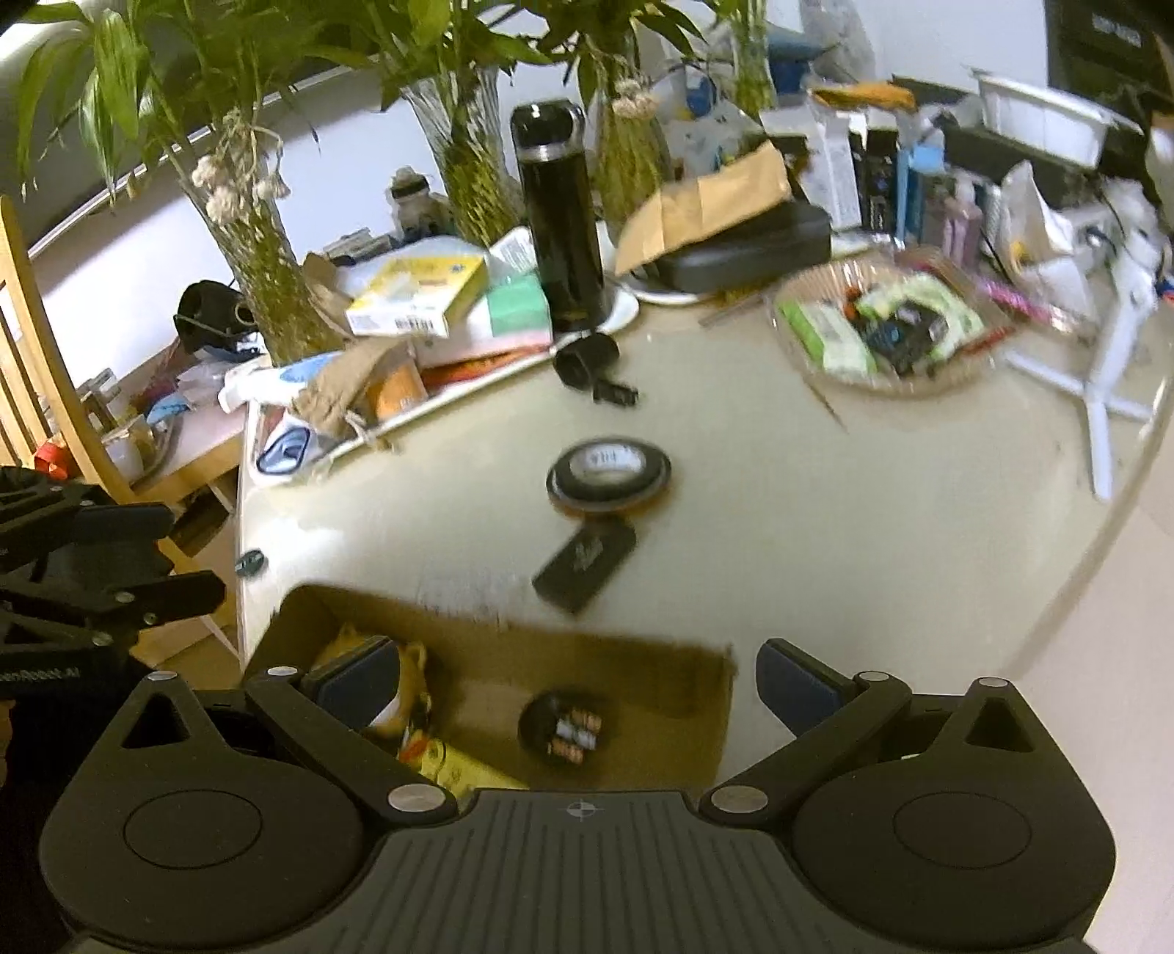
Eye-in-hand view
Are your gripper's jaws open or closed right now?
They are open

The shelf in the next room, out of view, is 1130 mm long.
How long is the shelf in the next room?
1130 mm

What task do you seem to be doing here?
I seem to be moving small objects between the table and a cardboard box.

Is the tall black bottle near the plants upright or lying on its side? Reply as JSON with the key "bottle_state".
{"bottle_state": "upright"}

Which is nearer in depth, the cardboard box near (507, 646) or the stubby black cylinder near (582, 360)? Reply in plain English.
That's the cardboard box.

